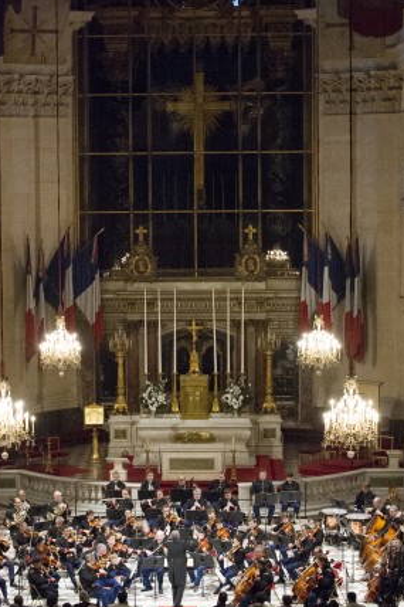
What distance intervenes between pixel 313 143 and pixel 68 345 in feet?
30.8

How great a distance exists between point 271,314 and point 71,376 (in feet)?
16.4

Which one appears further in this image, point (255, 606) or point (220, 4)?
point (220, 4)

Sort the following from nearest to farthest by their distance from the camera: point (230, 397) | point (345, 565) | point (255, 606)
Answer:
point (255, 606) → point (345, 565) → point (230, 397)

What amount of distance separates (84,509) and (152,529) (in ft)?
14.8

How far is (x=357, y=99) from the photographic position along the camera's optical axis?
42.0m

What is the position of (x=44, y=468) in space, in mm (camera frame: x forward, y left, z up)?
(38559, 3365, -3532)

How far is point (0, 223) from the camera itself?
3991 cm

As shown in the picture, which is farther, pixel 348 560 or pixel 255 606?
pixel 348 560

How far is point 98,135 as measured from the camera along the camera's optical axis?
43.4 m

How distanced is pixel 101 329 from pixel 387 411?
6.91 metres

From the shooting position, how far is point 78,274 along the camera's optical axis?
41.5m

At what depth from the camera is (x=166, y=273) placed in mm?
42683

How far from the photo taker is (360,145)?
42178 mm

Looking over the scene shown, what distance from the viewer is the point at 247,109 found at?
142ft

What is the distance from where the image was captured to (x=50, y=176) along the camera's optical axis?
42.5 m

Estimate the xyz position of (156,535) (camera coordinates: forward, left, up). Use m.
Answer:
(30.77, 0.77, -3.95)

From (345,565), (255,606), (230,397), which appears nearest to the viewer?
(255,606)

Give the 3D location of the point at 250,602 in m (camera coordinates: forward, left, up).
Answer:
(27.34, -0.73, -4.52)

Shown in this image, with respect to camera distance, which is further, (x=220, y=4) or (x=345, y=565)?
(x=220, y=4)

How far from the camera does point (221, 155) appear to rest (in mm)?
43343

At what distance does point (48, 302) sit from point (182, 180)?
184 inches

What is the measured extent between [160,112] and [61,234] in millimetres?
3941
